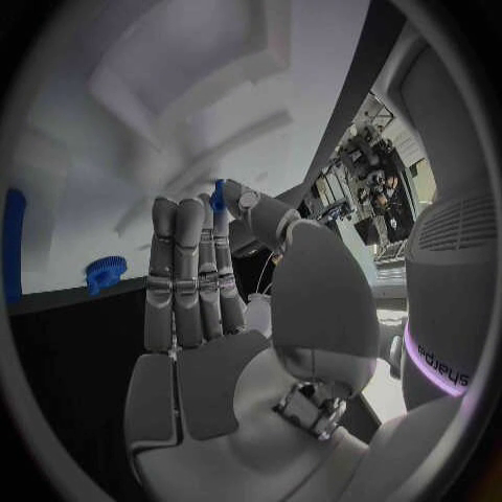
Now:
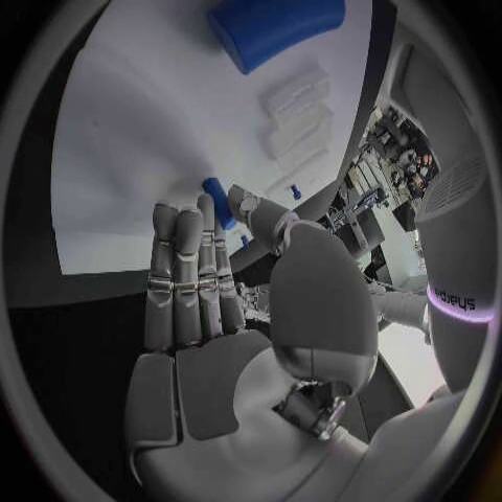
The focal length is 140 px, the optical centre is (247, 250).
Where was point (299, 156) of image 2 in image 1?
[224, 119]
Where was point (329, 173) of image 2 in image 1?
[293, 171]
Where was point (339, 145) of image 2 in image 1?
[313, 124]
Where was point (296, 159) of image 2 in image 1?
[216, 125]
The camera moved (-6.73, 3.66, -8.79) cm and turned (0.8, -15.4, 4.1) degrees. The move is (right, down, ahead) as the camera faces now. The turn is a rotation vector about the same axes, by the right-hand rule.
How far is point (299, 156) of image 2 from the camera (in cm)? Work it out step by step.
Same point in image 1: (224, 119)
Lens distortion: too large to triangulate
Depth: about 16.1 cm
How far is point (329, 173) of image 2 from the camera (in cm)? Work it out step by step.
Same point in image 1: (293, 171)
Lens distortion: too large to triangulate
Depth: about 24.3 cm
